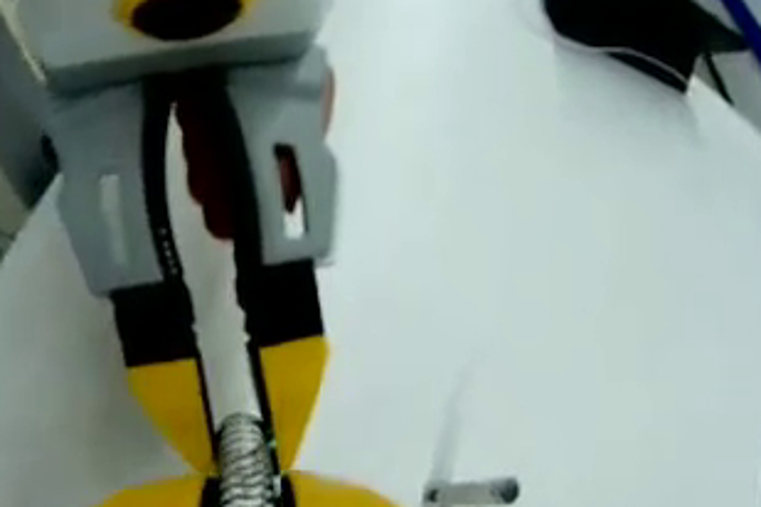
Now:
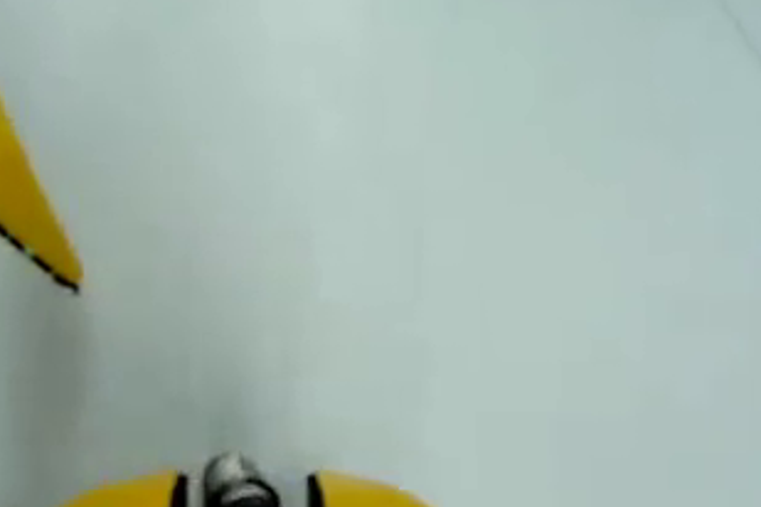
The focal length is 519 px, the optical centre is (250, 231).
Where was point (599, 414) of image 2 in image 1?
[630, 491]
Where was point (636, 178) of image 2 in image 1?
[673, 345]
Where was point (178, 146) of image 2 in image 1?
[425, 279]
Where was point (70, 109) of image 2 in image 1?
[356, 234]
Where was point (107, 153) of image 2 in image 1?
[382, 273]
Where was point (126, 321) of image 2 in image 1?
[389, 386]
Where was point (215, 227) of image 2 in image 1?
[444, 337]
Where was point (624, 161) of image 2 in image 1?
[667, 333]
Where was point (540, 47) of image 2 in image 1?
[629, 247]
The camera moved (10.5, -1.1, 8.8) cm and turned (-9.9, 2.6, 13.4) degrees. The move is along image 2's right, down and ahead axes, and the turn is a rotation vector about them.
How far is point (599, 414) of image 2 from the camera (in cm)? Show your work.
In image 1: (630, 491)
Lens distortion: too large to triangulate
Depth ≈ 15.9 cm
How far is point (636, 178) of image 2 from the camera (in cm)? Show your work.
In image 1: (673, 345)
Lens distortion: too large to triangulate
Depth ≈ 20.0 cm
